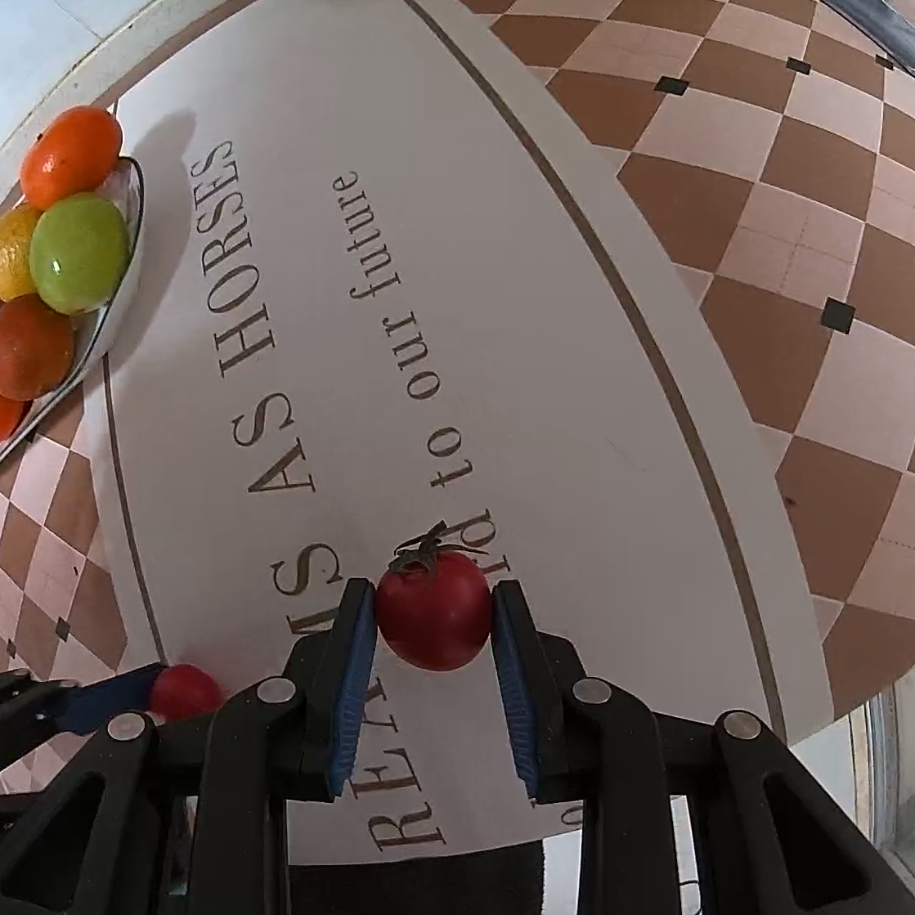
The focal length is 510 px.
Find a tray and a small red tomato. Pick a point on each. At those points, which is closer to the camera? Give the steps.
Tray: at (123, 188), depth ~ 21.4 cm
Small red tomato: at (432, 598), depth ~ 11.2 cm
Comparison: 11.2 < 21.4
Closer: small red tomato
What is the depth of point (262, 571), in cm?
18.2
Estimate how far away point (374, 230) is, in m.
0.18
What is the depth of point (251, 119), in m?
0.22
